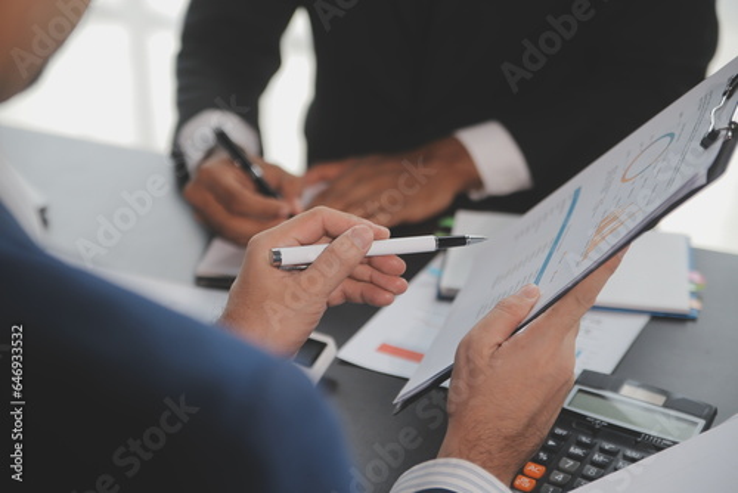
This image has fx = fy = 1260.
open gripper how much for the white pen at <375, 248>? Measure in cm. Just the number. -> 1.0
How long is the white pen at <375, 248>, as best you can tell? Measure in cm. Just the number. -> 15.5
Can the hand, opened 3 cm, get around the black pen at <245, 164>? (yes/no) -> yes
